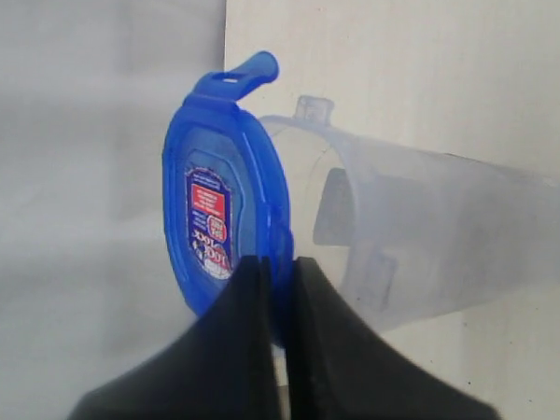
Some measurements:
Question: What depth would a depth sensor at the camera report for the spot at pixel x=6, y=143? In cm, please. Just the number.
Answer: 39.8

Question: farther from camera: the spot at pixel x=455, y=142 or the spot at pixel x=156, y=182?
Answer: spot at pixel x=156, y=182

Question: Find the real distance, not the image one, between the spot at pixel x=6, y=143 and the spot at pixel x=185, y=51. In cm, please. Just the number.
Answer: 19.7

